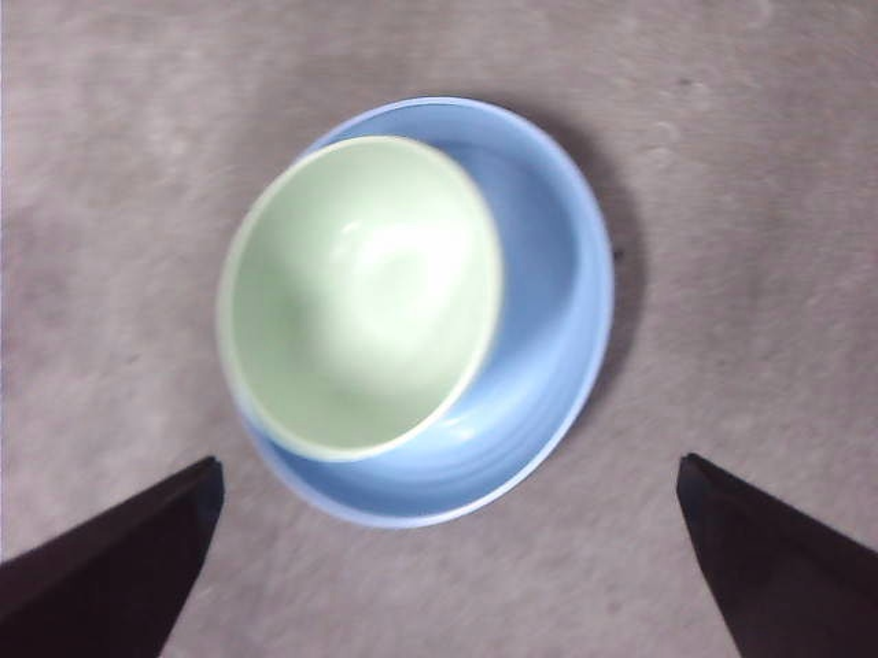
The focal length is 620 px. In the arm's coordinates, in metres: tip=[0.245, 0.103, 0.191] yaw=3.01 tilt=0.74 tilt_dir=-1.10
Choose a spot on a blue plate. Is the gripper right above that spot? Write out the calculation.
Blue plate: at (523, 403)
Going straight down, the gripper lands at: (625, 472)
Offset right in the picture ≈ -0.042 m
Offset up in the picture ≈ 0.030 m
Picture right, in the arm's axes = (cos(yaw), sin(yaw)) = (cos(3.01), sin(3.01)) = (-0.991, 0.131)
Picture up, in the arm's axes = (-sin(yaw), cos(yaw)) = (-0.131, -0.991)
Move = offset right · picture right + offset up · picture up = -0.042 · (-0.991, 0.131) + 0.030 · (-0.131, -0.991) = (0.038, -0.035) m
New position = tip + move = (0.245, 0.103) + (0.038, -0.035) = (0.283, 0.068) m
Length of the move = √(0.038² + (-0.035)²) = 0.052 m
Lined up (within 0.02 m)? 0.052 ≥ 0.02, so no
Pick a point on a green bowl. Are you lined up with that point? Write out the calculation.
Green bowl: at (358, 305)
Going straight down, the gripper lands at: (625, 472)
Offset right in the picture ≈ -0.128 m
Offset up in the picture ≈ 0.083 m
Picture right, in the arm's axes = (cos(yaw), sin(yaw)) = (cos(3.01), sin(3.01)) = (-0.991, 0.131)
Picture up, in the arm's axes = (-sin(yaw), cos(yaw)) = (-0.131, -0.991)
Move = offset right · picture right + offset up · picture up = -0.128 · (-0.991, 0.131) + 0.083 · (-0.131, -0.991) = (0.116, -0.099) m
New position = tip + move = (0.245, 0.103) + (0.116, -0.099) = (0.361, 0.004) m
Length of the move = √(0.116² + (-0.099)²) = 0.153 m
Lined up (within 0.02 m)? 0.153 ≥ 0.02, so no
